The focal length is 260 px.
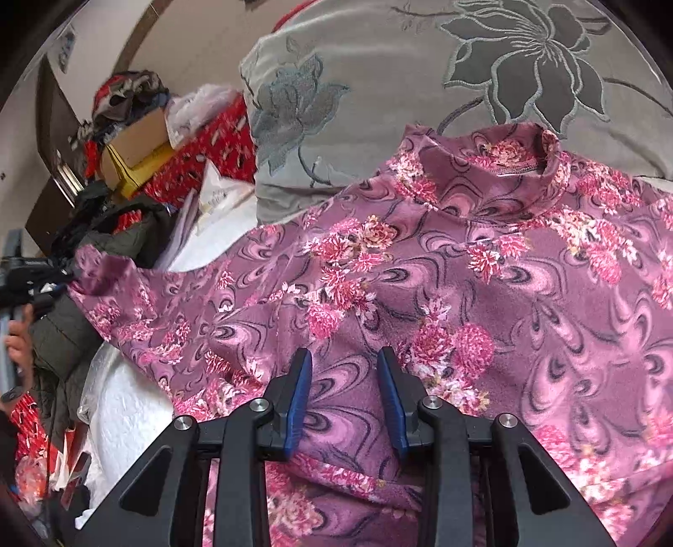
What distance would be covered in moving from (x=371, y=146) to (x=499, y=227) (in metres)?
0.146

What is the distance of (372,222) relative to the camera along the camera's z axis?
0.166m

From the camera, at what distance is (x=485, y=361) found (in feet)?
0.291

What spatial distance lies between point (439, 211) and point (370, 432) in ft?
0.423

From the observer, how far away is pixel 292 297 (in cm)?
15.5

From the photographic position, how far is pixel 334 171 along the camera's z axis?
0.241m

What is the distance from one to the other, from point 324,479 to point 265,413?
0.035 meters

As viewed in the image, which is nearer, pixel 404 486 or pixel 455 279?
pixel 404 486

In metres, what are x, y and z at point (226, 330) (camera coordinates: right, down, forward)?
(-0.071, 0.028, 0.147)

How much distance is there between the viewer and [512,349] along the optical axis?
85 millimetres

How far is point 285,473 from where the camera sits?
87mm

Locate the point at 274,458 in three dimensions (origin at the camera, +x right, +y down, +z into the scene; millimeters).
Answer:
(-20, 53, 64)

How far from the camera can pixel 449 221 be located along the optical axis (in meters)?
0.144

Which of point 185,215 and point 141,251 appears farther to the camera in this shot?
point 185,215

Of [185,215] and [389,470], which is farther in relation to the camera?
[185,215]

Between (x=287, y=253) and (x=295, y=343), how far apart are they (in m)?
0.090

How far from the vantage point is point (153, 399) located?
0.183 m

